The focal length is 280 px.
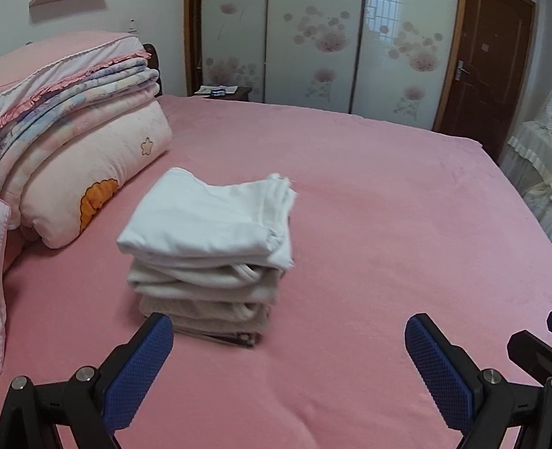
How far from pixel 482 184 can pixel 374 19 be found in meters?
1.427

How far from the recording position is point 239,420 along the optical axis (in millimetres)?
354

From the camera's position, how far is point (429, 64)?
1569mm

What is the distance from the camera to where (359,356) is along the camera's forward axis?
17.12 inches

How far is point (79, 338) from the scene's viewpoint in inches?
17.05

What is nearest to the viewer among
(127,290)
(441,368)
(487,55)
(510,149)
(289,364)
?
(441,368)

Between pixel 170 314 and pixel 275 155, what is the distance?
0.728m

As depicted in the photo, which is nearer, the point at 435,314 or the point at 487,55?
the point at 435,314

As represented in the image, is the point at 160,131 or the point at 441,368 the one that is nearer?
the point at 441,368

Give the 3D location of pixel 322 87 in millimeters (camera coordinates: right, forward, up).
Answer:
(350, 1942, 1067)

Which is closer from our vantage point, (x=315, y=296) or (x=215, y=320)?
(x=215, y=320)

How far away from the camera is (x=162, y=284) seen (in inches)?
15.90

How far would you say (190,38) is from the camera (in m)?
1.867

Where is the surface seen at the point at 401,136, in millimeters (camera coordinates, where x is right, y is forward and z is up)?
(624, 1243, 448)

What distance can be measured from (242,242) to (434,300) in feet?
1.435

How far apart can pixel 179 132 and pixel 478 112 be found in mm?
2755

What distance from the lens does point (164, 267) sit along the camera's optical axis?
38.1cm

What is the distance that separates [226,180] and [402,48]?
170.7 cm

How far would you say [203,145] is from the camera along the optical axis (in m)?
1.116

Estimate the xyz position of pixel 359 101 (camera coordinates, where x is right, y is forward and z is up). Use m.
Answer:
(0.639, 1.933, 0.960)

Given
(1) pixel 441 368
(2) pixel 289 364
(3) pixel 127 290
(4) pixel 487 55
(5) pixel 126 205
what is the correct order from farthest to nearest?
1. (4) pixel 487 55
2. (5) pixel 126 205
3. (3) pixel 127 290
4. (2) pixel 289 364
5. (1) pixel 441 368

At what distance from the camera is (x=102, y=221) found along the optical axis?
713 mm

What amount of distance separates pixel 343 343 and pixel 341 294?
113mm
